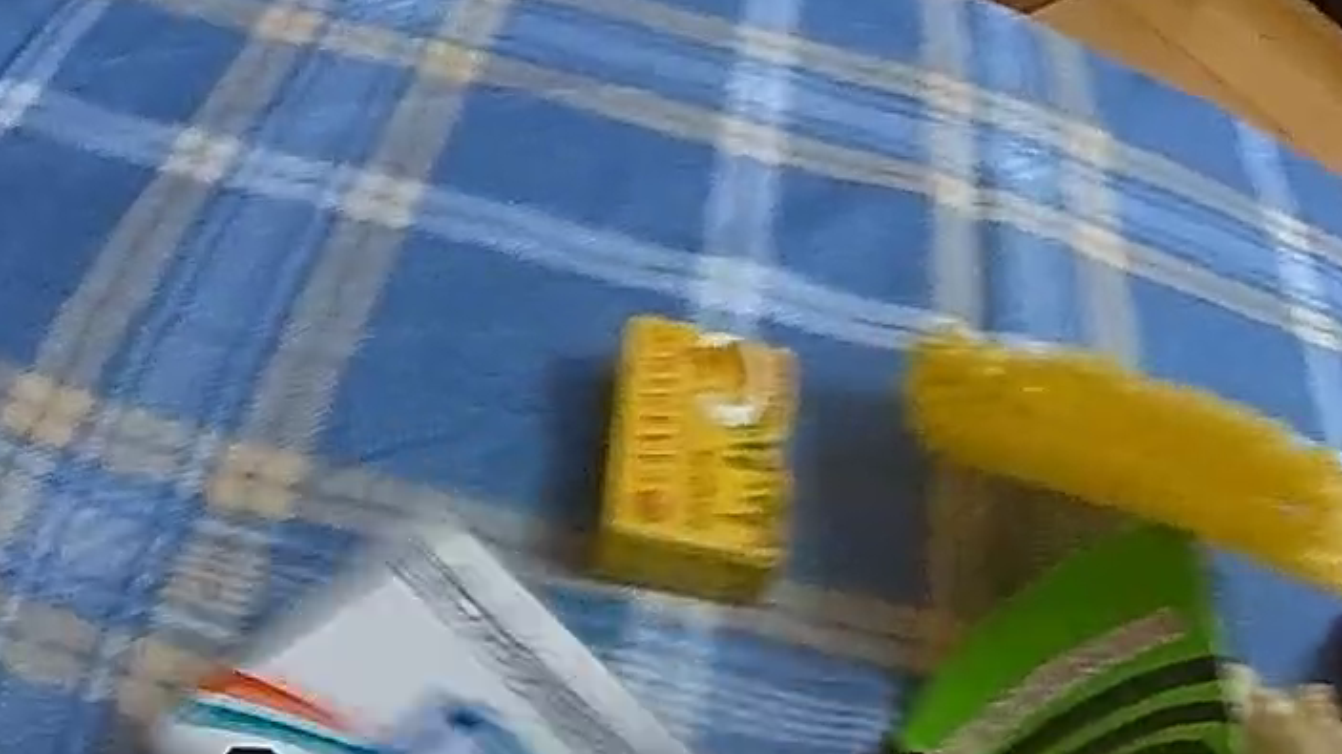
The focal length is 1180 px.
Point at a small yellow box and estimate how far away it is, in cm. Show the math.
Pixel: (697, 428)
Edge pixels: (685, 590), (716, 332)
Size in pixels = sqrt((716 - 685)^2 + (590 - 332)^2) = 260 px
Actual size: about 4.2 cm
Depth = focal length * actual size / size in pixels = 1180 * 4.2 / 260 = 19.1 cm
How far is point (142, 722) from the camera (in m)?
0.151
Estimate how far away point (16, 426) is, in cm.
17.3
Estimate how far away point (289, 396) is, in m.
0.187
